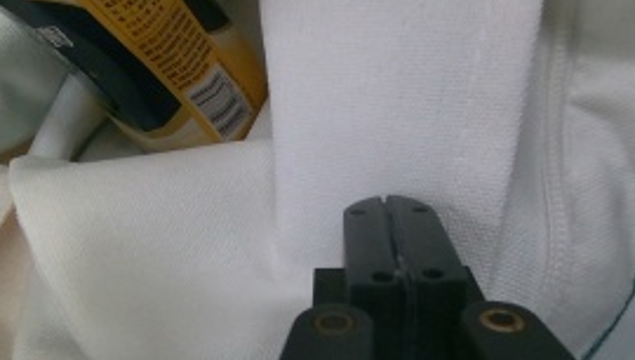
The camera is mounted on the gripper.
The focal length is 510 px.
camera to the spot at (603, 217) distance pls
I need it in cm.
10.2 cm

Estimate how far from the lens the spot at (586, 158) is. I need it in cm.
10.3 cm

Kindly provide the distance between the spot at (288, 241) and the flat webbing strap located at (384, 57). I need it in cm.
5.4 cm

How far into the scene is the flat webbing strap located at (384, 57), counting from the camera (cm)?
10.7 cm

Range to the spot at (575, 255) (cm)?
10.1 cm

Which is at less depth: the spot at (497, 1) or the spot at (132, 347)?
the spot at (497, 1)

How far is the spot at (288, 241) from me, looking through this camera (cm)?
13.5 cm

